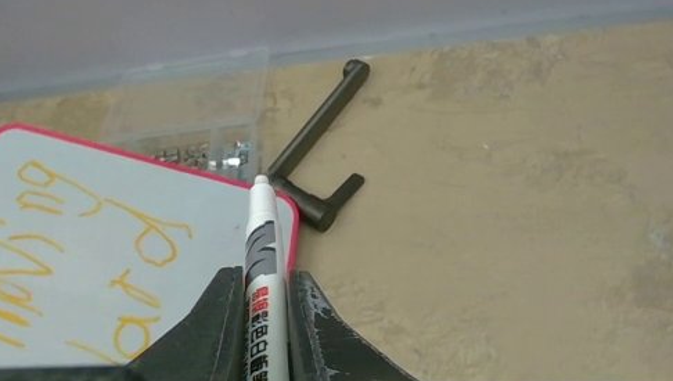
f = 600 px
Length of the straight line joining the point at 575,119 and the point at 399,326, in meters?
0.277 meters.
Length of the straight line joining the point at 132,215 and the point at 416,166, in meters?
0.289 meters.
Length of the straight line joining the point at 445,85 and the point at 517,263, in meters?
0.223 meters.
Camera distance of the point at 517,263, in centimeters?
56.1 centimeters.
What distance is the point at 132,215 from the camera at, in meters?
0.533 meters.
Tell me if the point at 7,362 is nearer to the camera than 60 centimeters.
Yes.
